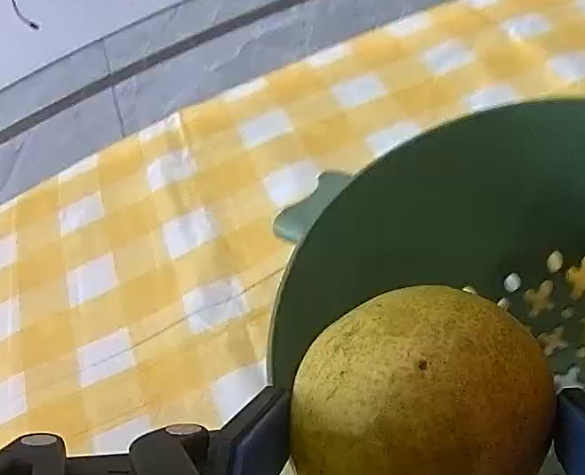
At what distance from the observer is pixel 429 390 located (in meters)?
0.121

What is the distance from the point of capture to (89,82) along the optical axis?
1.385m

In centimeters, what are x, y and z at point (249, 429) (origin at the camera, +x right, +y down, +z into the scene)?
(-0.9, 3.5, 12.0)

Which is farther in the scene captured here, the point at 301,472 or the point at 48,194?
the point at 48,194

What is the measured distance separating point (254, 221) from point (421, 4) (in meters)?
1.044

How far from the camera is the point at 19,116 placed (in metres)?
1.378

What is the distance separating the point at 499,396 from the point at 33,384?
263 millimetres

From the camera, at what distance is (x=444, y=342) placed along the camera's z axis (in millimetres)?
127

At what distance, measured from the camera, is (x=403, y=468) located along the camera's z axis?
4.64 inches

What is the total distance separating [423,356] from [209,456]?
0.149 ft

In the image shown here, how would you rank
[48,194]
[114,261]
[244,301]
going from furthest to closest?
[48,194], [114,261], [244,301]

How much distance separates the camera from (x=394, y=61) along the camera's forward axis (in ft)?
1.363

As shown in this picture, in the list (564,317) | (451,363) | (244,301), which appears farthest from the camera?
(244,301)

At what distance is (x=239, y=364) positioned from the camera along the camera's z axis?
0.291 m

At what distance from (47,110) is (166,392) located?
121.9cm

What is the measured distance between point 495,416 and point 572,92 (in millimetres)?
290

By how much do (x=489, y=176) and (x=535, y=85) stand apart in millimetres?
153

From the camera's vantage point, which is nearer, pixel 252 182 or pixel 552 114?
pixel 552 114

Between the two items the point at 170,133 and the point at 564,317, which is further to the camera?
the point at 170,133

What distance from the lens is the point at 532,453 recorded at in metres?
0.126

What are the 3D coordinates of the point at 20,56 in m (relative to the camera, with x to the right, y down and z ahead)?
(-0.658, -0.417, 1.443)

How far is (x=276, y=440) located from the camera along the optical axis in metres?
0.128

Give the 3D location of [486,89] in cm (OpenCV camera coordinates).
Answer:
(11.3, -8.9, 37.5)
